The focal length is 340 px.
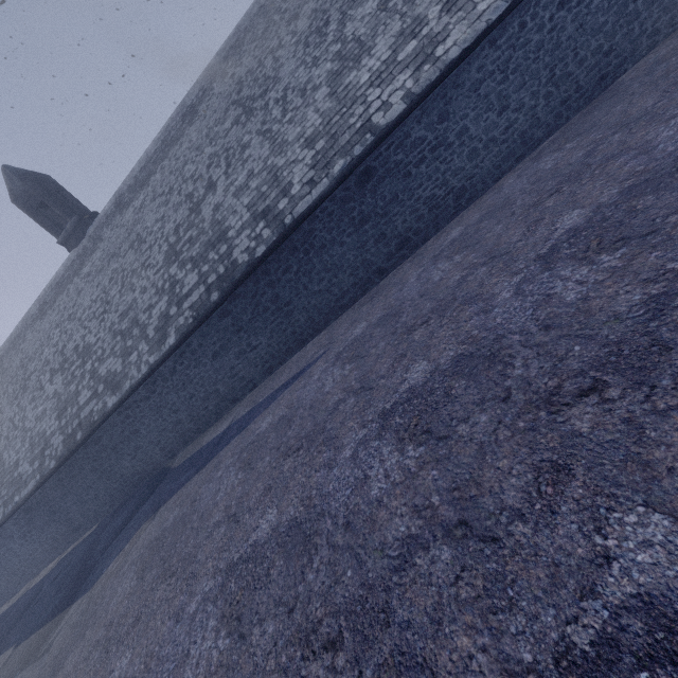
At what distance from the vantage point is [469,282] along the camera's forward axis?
6.09 metres

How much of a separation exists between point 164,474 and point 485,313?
12284 millimetres

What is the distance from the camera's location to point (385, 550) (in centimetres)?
344

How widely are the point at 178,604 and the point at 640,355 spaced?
7.15m

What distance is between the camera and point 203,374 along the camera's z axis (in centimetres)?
1134

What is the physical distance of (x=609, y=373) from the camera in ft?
10.1

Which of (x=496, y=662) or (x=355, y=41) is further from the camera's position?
(x=355, y=41)

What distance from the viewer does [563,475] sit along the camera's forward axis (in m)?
2.75

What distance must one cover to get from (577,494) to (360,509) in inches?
92.0

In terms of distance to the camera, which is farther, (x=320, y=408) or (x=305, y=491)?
(x=320, y=408)

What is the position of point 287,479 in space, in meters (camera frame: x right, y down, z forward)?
(-0.88, 2.40, 5.80)

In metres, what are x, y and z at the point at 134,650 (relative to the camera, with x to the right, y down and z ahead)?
(-3.30, 5.03, 5.46)

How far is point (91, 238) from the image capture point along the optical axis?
15555 mm

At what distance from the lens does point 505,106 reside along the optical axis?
26.5ft

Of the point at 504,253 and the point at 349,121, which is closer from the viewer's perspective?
the point at 504,253

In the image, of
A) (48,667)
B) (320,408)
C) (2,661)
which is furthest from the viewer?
(2,661)

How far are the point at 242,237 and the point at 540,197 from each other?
7593 mm

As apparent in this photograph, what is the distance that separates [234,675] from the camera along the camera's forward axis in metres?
3.69

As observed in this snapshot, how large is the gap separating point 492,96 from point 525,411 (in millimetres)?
8090

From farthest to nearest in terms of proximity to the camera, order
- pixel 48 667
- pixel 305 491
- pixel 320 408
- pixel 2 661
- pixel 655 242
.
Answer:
pixel 2 661, pixel 48 667, pixel 320 408, pixel 305 491, pixel 655 242

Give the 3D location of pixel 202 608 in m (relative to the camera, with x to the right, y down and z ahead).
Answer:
(-1.99, 3.93, 4.95)

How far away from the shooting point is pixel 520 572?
2.49 meters

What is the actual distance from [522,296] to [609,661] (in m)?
3.87
